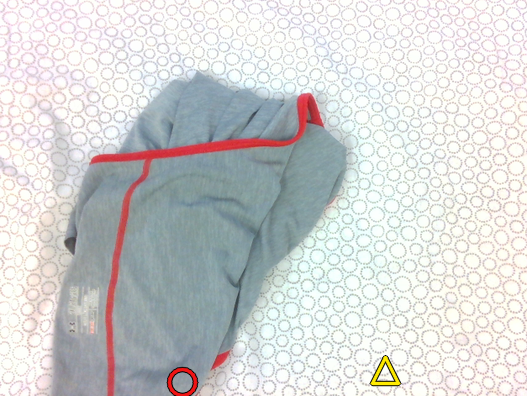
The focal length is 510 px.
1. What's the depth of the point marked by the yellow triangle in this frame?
34cm
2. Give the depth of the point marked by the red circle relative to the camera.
32cm
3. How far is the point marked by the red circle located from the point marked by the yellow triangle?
13cm
